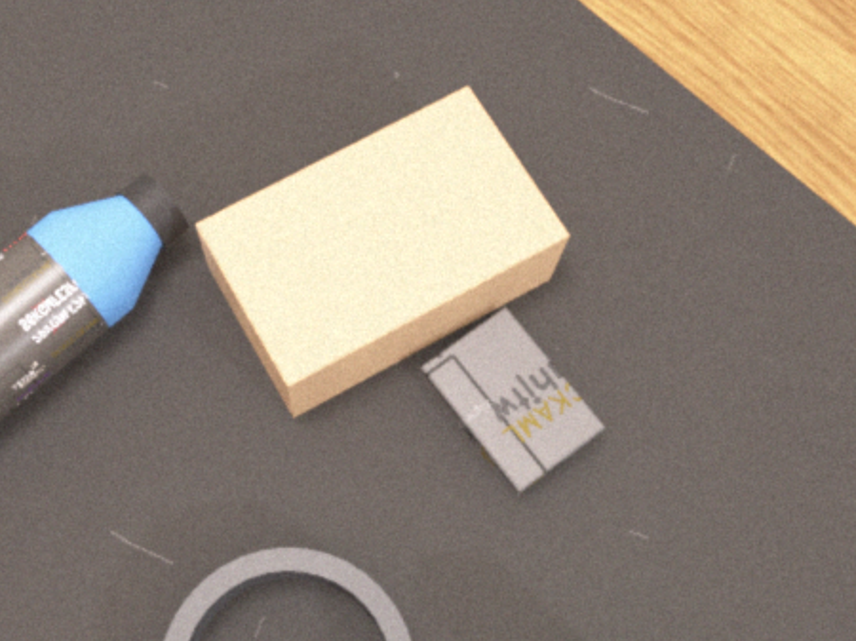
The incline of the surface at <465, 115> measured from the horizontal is 0 degrees.
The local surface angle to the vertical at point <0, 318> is 77 degrees.
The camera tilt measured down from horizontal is 70 degrees.
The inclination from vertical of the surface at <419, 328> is 0 degrees.
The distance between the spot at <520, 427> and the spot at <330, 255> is 10.0cm.
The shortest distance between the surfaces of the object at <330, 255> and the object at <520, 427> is 0.4cm.
